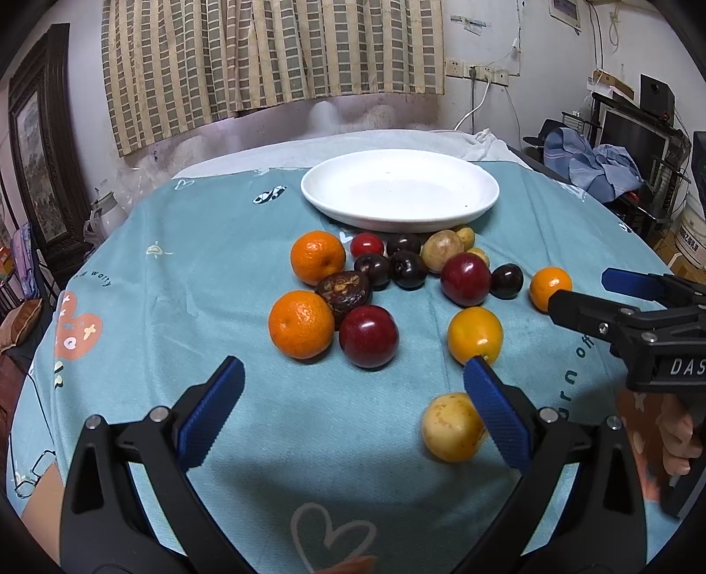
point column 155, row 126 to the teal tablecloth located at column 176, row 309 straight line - 110.9 centimeters
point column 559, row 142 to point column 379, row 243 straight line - 115.6 centimeters
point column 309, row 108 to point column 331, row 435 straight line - 115.2 centimeters
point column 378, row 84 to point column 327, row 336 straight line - 105.4 centimeters
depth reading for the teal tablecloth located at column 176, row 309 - 21.2 centimeters
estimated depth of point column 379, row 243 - 24.0 centimeters
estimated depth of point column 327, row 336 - 17.0 centimeters
